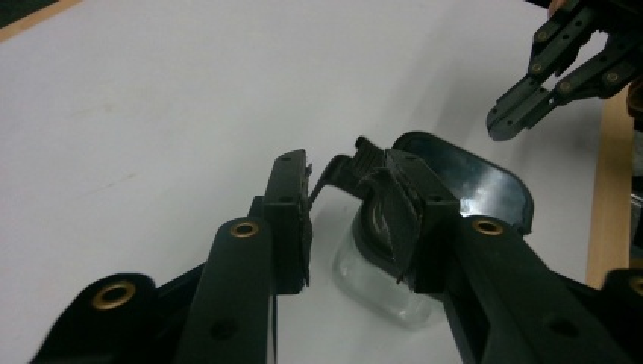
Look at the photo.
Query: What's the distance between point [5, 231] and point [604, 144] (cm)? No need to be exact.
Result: ~49 cm
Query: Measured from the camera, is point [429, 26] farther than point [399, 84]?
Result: Yes.
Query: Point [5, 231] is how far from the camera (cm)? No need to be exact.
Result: Around 20 cm.
